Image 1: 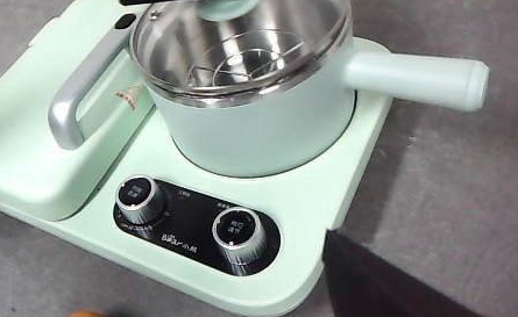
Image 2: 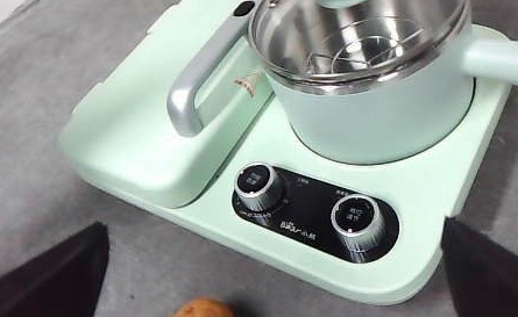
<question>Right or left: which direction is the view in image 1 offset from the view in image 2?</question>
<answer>Right.</answer>
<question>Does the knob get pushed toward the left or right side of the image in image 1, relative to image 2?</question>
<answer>Left.</answer>
